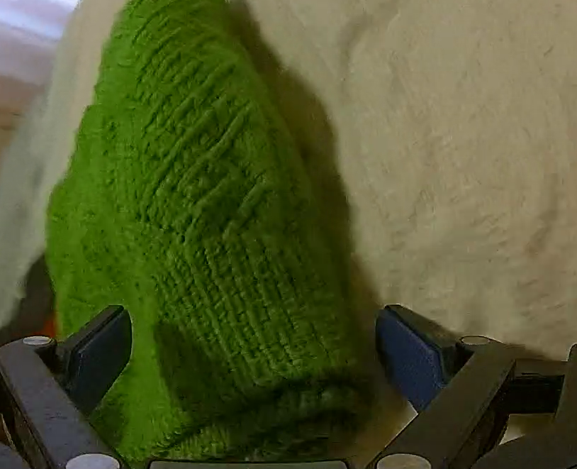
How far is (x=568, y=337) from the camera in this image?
0.102 m

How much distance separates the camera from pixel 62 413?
72 millimetres

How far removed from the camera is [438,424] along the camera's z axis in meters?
0.073

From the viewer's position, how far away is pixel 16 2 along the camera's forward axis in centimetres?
161.5

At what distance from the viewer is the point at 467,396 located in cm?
7.7

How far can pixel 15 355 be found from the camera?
0.278 ft

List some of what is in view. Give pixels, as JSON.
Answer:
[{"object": "sweater", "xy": [199, 207]}]

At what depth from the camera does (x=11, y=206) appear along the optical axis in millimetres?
1068
